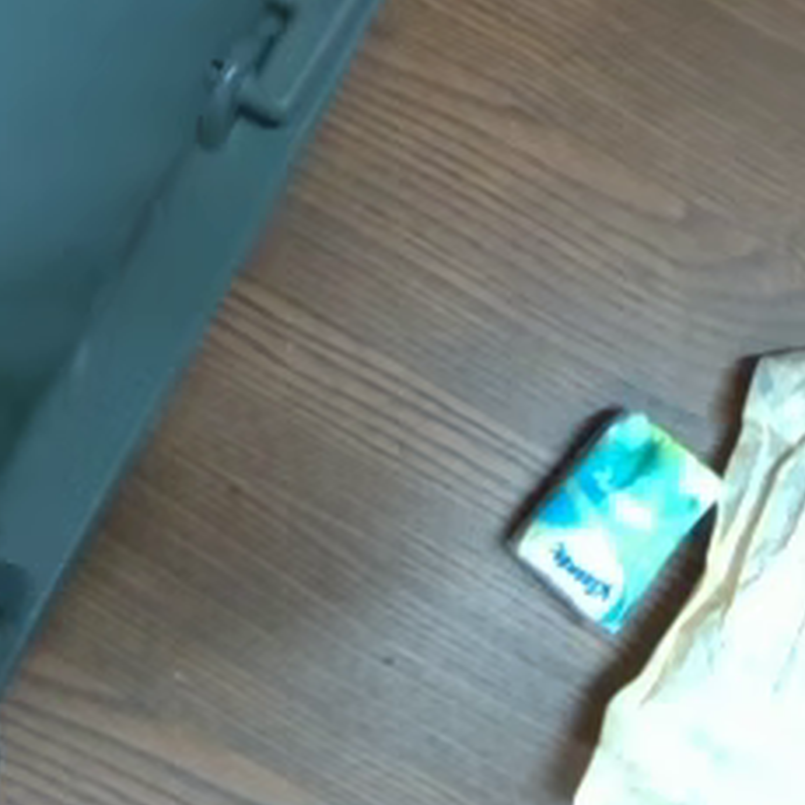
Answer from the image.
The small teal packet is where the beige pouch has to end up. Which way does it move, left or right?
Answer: left
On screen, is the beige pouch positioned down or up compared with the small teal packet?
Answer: down
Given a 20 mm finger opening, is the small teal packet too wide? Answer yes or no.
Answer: yes
